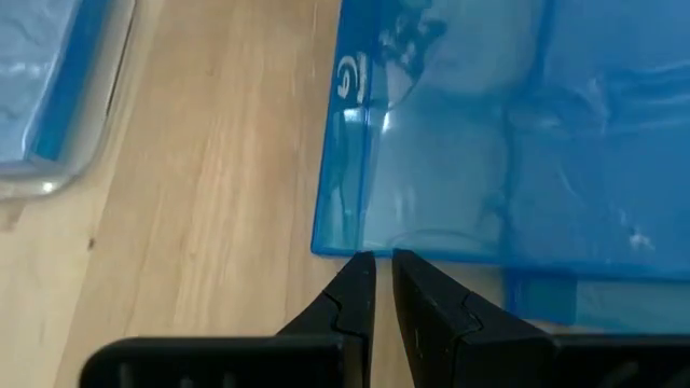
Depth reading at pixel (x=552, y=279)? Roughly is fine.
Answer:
Pixel (x=552, y=279) lies at roughly 11 centimetres from the camera.
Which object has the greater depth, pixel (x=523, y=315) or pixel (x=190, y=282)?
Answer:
For pixel (x=523, y=315) versus pixel (x=190, y=282), the deeper object is pixel (x=190, y=282).
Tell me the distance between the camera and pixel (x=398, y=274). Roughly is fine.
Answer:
As far as I can tell, pixel (x=398, y=274) is 10 centimetres from the camera.
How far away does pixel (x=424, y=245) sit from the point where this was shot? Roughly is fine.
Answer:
Seen from the camera, pixel (x=424, y=245) lies at a depth of 12 centimetres.
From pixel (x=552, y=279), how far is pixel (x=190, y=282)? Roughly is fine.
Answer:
The 3D distance between pixel (x=552, y=279) and pixel (x=190, y=282) comes to 14 centimetres.
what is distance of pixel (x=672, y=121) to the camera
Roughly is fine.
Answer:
In this image, the depth of pixel (x=672, y=121) is roughly 12 centimetres.
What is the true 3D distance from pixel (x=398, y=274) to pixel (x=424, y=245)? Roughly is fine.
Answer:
Straight-line distance, pixel (x=398, y=274) to pixel (x=424, y=245): 3 centimetres.
